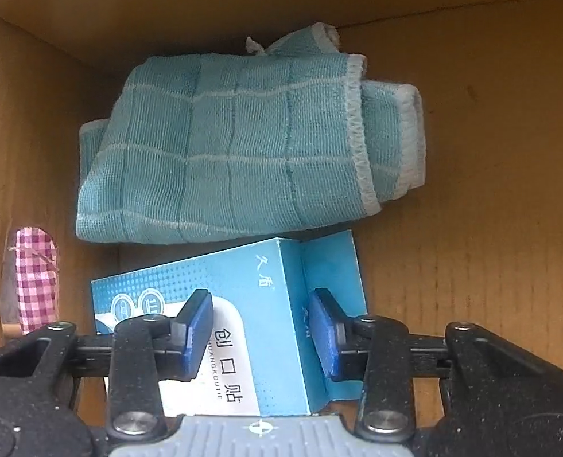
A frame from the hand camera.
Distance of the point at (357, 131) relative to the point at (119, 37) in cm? 12.1 cm.
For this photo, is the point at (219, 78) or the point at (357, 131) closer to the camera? The point at (357, 131).
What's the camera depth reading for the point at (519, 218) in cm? 14.6 cm.
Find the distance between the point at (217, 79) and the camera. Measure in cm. 17.9 cm.
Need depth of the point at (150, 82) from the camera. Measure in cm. 18.2 cm.
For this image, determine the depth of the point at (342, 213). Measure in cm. 15.5 cm.
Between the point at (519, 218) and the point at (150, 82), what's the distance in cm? 16.7 cm.
